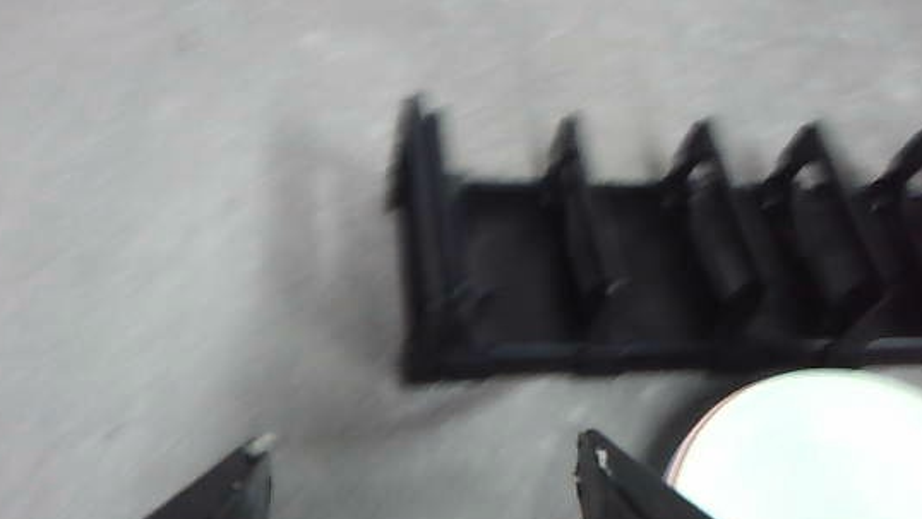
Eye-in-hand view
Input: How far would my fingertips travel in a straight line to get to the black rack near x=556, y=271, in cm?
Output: 30.2 cm
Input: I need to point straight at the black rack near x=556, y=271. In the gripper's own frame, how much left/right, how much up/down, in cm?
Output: 6.8 cm to the right, 7.5 cm down
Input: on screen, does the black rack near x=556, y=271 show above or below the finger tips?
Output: above
